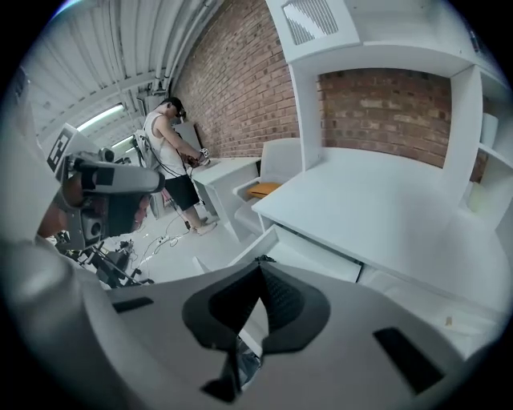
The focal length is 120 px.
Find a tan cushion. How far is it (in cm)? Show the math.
Location: (262, 190)
Edges: (250, 195), (279, 183)
Span in pixels = sqrt((279 - 250)^2 + (195 - 183)^2) = 31 px
Real span: about 26.7 cm
Depth = focal length * real span / span in pixels = 120 * 26.7 / 31 = 103.4 cm
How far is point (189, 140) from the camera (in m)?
1.716
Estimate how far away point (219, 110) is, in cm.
114.2
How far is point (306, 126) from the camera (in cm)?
47.6
